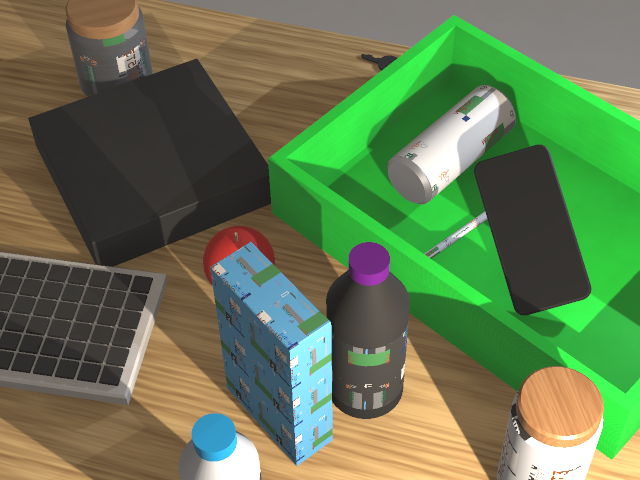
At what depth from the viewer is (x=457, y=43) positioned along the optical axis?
1173 millimetres

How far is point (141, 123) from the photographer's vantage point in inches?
44.38

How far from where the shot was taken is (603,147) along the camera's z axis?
111.3cm

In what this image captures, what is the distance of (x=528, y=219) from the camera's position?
103.2 cm

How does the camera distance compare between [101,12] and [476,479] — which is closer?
[476,479]

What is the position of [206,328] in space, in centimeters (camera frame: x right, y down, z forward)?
(-9.8, 7.7, 103.0)

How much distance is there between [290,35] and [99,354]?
442 millimetres

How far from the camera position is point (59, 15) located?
1.290 meters

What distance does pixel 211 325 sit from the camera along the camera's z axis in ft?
3.384

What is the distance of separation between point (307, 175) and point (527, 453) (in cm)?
32.6

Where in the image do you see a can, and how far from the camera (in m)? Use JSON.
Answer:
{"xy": [451, 144], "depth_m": 1.089}

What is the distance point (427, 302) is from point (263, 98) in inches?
12.54

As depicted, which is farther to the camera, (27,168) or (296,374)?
(27,168)

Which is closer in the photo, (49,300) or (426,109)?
(49,300)

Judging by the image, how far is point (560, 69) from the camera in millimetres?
2460

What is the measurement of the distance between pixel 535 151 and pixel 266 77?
1.048ft

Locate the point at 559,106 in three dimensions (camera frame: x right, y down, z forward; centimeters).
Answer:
(22.6, -12.6, 112.2)

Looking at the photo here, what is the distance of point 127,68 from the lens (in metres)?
1.167
